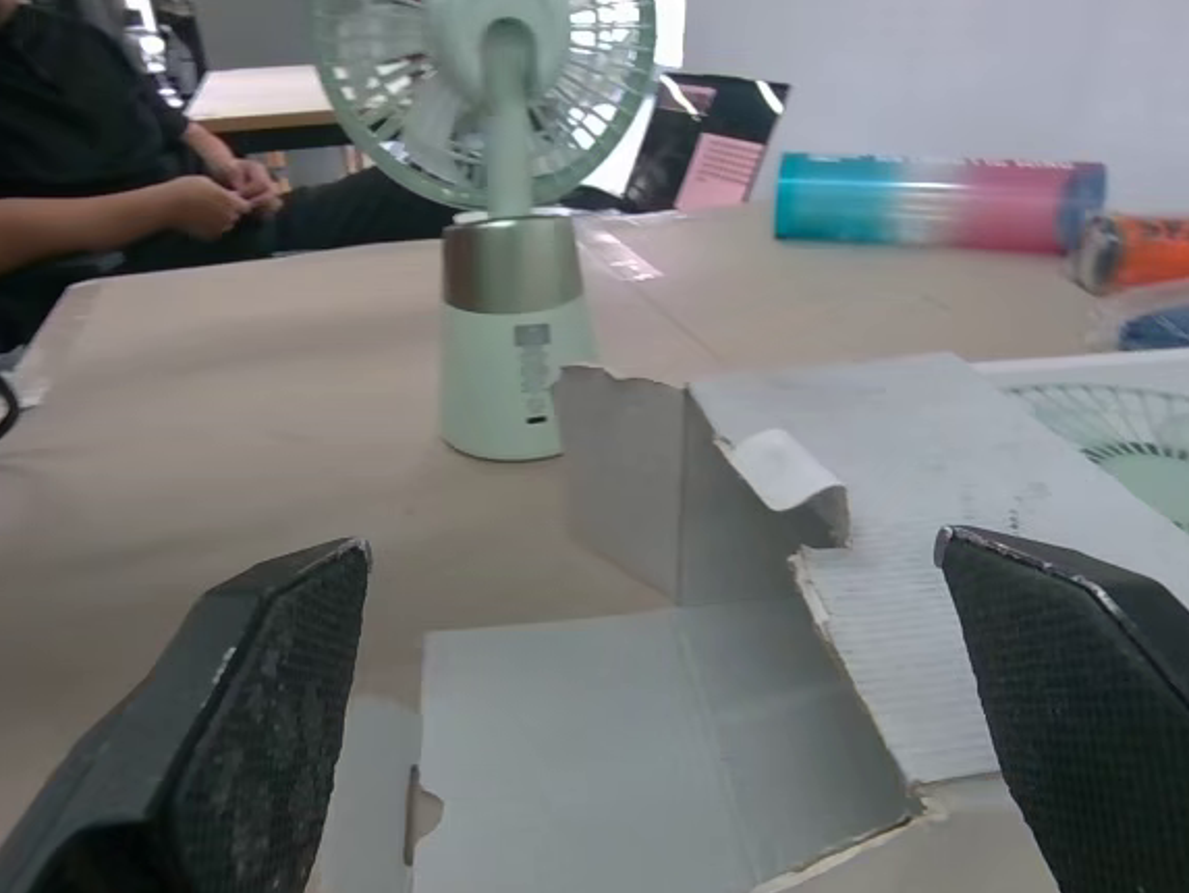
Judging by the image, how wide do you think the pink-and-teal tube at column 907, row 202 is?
5.8 cm

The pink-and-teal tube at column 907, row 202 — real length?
21.9 cm

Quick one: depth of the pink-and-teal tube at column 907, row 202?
59.1 cm

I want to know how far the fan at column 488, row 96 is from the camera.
29.7 cm

